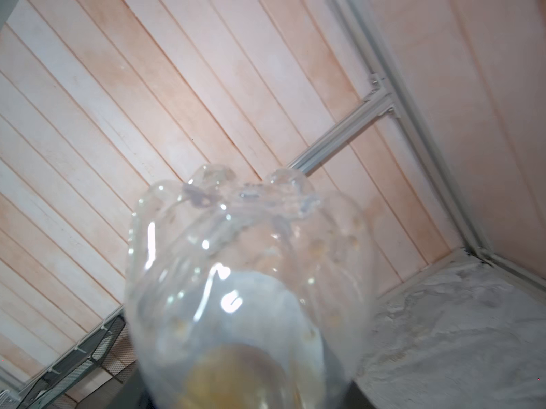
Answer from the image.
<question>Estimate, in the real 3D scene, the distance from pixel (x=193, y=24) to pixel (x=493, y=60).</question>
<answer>About 43.8 cm, straight-line.</answer>
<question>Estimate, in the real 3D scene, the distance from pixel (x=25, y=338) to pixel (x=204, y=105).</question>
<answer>About 77.8 cm, straight-line.</answer>
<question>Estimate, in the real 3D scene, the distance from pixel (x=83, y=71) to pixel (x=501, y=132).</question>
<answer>About 70.5 cm, straight-line.</answer>
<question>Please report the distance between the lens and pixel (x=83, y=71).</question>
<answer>Roughly 39.6 cm.</answer>
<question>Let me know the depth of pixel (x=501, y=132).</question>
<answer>About 37.1 cm.</answer>
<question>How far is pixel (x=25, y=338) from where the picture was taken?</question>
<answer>54.0 cm from the camera.</answer>
